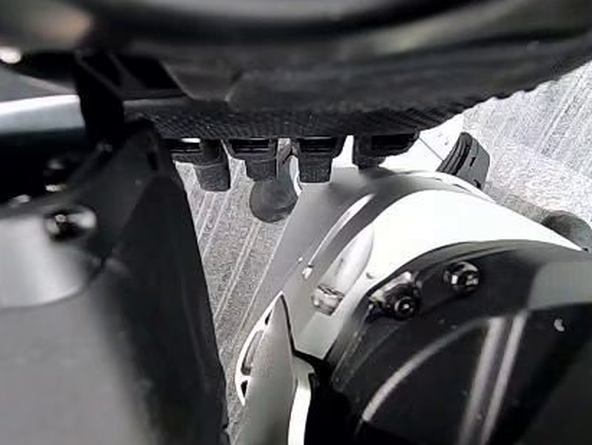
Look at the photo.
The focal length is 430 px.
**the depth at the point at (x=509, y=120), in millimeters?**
612

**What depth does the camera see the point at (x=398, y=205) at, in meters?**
0.178

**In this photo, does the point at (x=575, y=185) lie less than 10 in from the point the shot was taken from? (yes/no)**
no

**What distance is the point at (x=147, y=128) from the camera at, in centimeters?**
6.3

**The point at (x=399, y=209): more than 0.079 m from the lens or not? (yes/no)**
yes

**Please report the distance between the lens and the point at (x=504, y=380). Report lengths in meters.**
0.112

